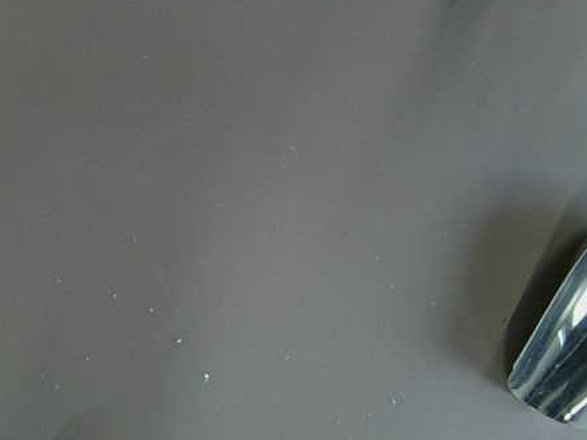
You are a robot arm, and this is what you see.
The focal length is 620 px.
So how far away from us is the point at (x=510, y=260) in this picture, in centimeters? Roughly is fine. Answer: Maybe 38 centimeters.
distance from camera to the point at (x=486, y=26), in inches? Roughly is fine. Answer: I'd say 14 inches.
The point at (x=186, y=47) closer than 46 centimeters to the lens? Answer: Yes
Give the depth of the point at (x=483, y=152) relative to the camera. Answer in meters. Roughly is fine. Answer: It's 0.37 meters away.
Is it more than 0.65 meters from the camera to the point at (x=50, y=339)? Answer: No
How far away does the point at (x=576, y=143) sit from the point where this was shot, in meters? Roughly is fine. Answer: Maybe 0.38 meters.
